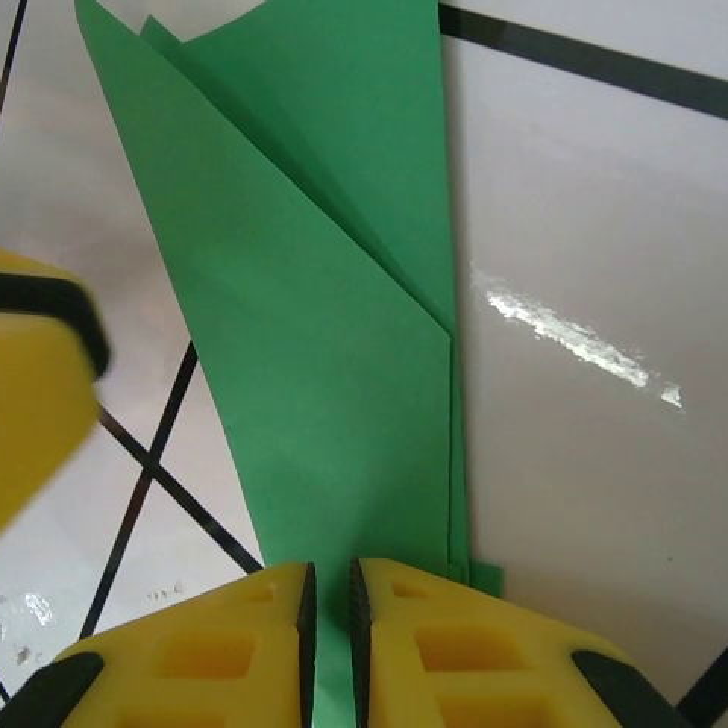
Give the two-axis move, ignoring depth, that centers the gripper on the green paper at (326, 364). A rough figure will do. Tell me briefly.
Approximately 0 cm left and 3 cm up.
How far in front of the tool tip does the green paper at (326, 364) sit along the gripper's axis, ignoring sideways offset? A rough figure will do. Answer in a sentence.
That'd be 2 cm.
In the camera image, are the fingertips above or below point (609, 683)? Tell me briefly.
The fingertips appear above point (609, 683) in the camera image.
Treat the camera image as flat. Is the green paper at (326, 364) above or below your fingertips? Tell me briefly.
The green paper at (326, 364) appears above the fingertips in the camera image.
